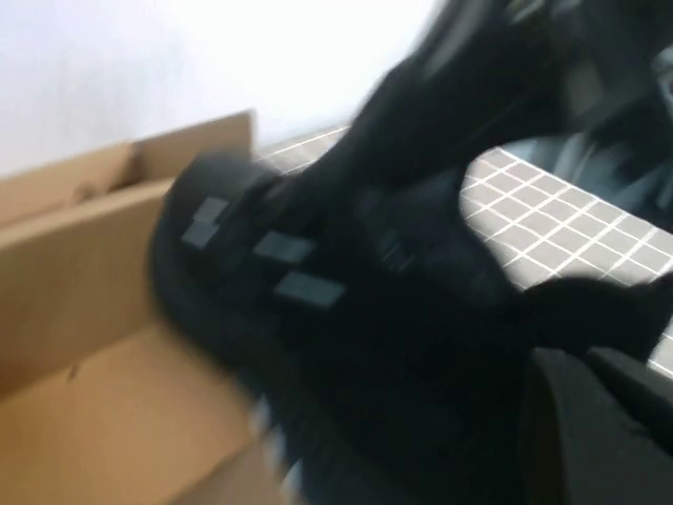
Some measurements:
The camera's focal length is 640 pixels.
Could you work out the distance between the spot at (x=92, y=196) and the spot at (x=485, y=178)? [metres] around 0.470m
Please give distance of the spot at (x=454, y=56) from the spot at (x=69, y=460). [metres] around 0.384m
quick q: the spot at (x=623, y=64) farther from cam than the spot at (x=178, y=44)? no
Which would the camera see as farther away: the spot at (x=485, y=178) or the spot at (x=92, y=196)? the spot at (x=485, y=178)
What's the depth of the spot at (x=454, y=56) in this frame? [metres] around 0.176m
